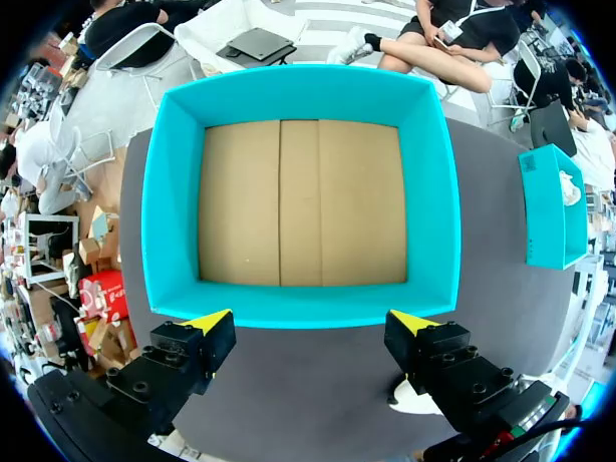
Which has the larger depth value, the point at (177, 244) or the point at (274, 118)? I think the point at (274, 118).
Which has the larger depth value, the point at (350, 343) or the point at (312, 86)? I think the point at (350, 343).
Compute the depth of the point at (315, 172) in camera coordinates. 334 mm.
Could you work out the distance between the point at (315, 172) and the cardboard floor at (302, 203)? 55 mm
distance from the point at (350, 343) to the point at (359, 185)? Close to 274 mm.
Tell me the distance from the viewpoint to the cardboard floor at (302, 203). The cardboard floor at (302, 203) sits about 334 mm away.
